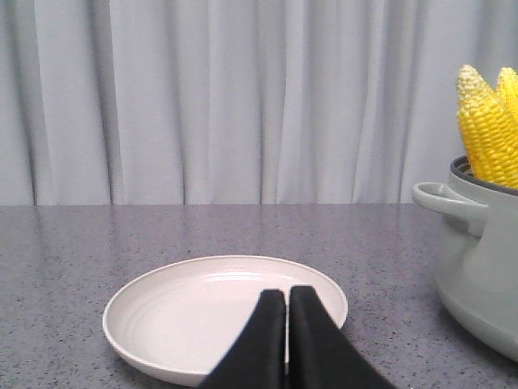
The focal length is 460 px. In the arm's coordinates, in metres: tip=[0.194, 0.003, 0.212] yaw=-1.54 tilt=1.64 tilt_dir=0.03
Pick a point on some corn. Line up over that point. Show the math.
Corn: pixel (500, 153)
Spot straight below the gripper: below the picture
Offset right in the picture ~ 0.165 m
Offset up in the picture ~ 0.233 m
Picture right, in the arm's axes = (cos(yaw), sin(yaw)) = (cos(-1.54), sin(-1.54)) = (0.031, -1.000)
Picture up, in the arm's axes = (-sin(yaw), cos(yaw)) = (1.000, 0.031)
Move = offset right * picture right + offset up * picture up = 0.165 * (0.031, -1.000) + 0.233 * (1.000, 0.031) = (0.238, -0.158) m
New position = tip + move = (0.194, 0.003) + (0.238, -0.158) = (0.432, -0.155) m
Distance to move = sqrt(0.238**2 + (-0.158)**2) = 0.286 m
Lined up to begin with (within 0.02 m)? 0.286 >= 0.02, so no
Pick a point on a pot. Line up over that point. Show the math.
Pot: pixel (512, 275)
Spot straight below the gripper: below the picture
Offset right in the picture ~ 0.157 m
Offset up in the picture ~ 0.173 m
Picture right, in the arm's axes = (cos(yaw), sin(yaw)) = (cos(-1.54), sin(-1.54)) = (0.031, -1.000)
Picture up, in the arm's axes = (-sin(yaw), cos(yaw)) = (1.000, 0.031)
Move = offset right * picture right + offset up * picture up = 0.157 * (0.031, -1.000) + 0.173 * (1.000, 0.031) = (0.178, -0.152) m
New position = tip + move = (0.194, 0.003) + (0.178, -0.152) = (0.372, -0.149) m
Distance to move = sqrt(0.178**2 + (-0.152)**2) = 0.234 m
Lined up to begin with (within 0.02 m)? 0.234 >= 0.02, so no
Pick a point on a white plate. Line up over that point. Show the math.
White plate: pixel (171, 321)
Spot straight below the gripper: below the picture
Offset right in the picture ~ -0.089 m
Offset up in the picture ~ 0.233 m
Picture right, in the arm's axes = (cos(yaw), sin(yaw)) = (cos(-1.54), sin(-1.54)) = (0.031, -1.000)
Picture up, in the arm's axes = (-sin(yaw), cos(yaw)) = (1.000, 0.031)
Move = offset right * picture right + offset up * picture up = -0.089 * (0.031, -1.000) + 0.233 * (1.000, 0.031) = (0.230, 0.096) m
New position = tip + move = (0.194, 0.003) + (0.230, 0.096) = (0.424, 0.099) m
Distance to move = sqrt(0.230**2 + 0.096**2) = 0.249 m
Lined up to begin with (within 0.02 m)? 0.249 >= 0.02, so no
